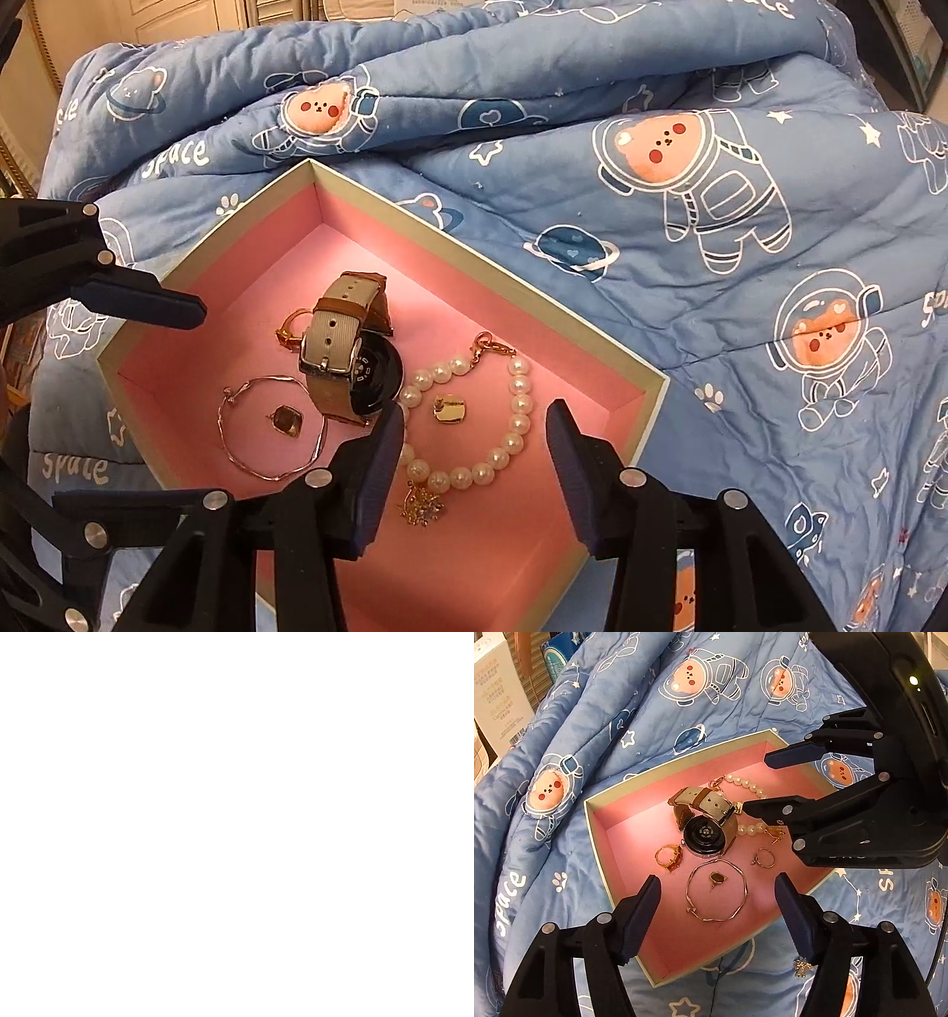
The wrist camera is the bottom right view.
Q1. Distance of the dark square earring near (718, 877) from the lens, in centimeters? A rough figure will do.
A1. About 17cm.

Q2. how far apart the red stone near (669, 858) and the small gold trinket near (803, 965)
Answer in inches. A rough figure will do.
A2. About 6in.

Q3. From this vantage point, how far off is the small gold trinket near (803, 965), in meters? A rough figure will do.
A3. About 0.13m.

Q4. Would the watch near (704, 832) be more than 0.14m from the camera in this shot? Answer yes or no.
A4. Yes.

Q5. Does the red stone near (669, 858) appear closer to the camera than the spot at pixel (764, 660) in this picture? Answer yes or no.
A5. Yes.

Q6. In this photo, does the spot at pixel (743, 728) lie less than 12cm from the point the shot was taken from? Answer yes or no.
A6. No.

